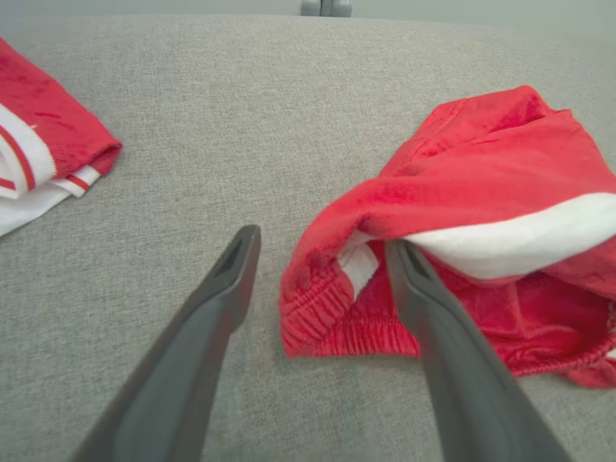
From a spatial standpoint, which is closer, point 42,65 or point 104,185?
point 104,185

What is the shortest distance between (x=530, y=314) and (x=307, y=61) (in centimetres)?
23.6

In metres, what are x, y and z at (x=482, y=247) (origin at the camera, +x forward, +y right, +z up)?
(0.100, 0.056, -0.005)

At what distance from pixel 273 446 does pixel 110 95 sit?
0.22 metres

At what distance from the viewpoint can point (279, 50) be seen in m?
0.26

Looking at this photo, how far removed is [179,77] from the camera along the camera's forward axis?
0.22m

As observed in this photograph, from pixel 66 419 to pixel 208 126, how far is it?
163 millimetres

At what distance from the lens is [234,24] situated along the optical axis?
27.7cm

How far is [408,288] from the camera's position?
3.25 inches

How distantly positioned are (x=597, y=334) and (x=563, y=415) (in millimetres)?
45

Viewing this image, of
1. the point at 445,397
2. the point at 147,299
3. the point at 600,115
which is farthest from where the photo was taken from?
the point at 600,115

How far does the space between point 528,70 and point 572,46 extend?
0.531ft

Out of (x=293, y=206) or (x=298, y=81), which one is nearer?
(x=293, y=206)

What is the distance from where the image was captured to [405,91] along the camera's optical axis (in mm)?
250

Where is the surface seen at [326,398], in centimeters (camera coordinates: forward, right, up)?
(13.8, 0.8, -7.3)

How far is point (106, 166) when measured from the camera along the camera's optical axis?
0.548ft

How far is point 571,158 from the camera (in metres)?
0.18

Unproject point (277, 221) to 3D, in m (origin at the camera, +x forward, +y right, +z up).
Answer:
(0.172, -0.016, 0.005)

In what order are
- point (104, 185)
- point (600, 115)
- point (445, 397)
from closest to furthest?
point (445, 397)
point (104, 185)
point (600, 115)

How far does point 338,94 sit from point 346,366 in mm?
188

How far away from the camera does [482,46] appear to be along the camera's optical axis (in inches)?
13.06

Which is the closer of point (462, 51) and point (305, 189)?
point (305, 189)

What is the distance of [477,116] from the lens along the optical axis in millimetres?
213
